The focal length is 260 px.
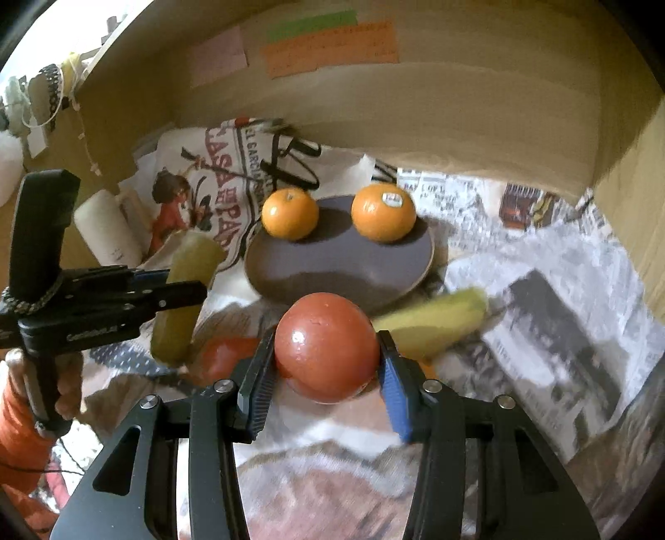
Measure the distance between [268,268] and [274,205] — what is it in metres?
0.07

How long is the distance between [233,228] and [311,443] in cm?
31.1

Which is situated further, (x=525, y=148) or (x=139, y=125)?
(x=139, y=125)

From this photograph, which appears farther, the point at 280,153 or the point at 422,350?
the point at 280,153

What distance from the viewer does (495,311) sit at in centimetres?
18.7

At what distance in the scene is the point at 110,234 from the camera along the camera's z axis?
0.976ft

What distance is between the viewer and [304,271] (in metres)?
0.26

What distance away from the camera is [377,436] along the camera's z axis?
13.3 centimetres

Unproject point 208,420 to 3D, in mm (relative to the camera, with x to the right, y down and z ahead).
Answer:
(-33, 41, 59)

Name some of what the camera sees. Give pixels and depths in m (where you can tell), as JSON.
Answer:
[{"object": "orange sleeve", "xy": [25, 436]}, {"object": "plate", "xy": [345, 270], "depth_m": 0.249}, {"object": "white roll", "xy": [108, 233], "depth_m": 0.294}, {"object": "glossy red fruit", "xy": [326, 347], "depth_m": 0.089}]

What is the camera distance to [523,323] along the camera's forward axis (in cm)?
17.1

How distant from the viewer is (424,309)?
0.17 m

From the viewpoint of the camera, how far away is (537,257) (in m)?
0.22

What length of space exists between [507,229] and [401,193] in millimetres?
166

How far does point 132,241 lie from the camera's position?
0.34 m

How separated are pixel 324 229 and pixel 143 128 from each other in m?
0.44

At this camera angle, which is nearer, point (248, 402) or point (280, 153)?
point (248, 402)

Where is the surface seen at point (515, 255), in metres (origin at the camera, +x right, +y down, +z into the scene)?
(0.212, -0.022, 0.229)
